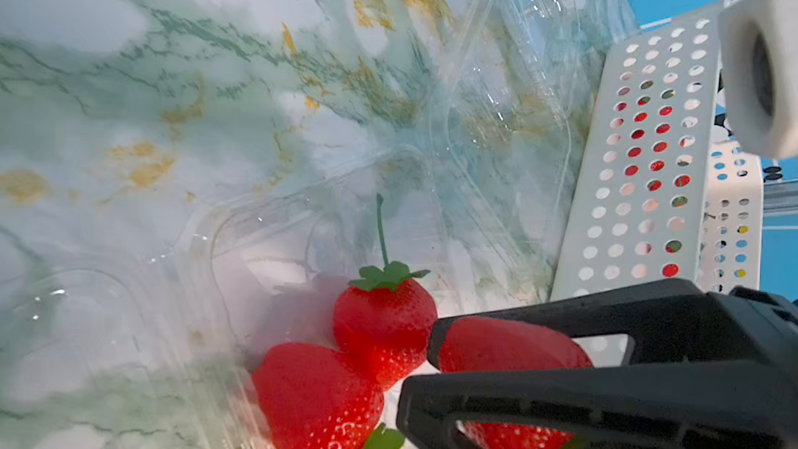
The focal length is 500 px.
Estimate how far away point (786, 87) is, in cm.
9.8
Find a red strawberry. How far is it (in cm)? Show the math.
Position in the image: (322, 402)
Endpoints: (276, 446), (347, 359)
Span in the image = √((347 - 276)² + (446 - 359)²) = 112 px
Real span ≈ 3.4 cm
Distance = focal length · real span / span in the image = 500 · 3.4 / 112 = 15.2 cm
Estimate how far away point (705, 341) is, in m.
0.14
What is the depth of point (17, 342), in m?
0.12
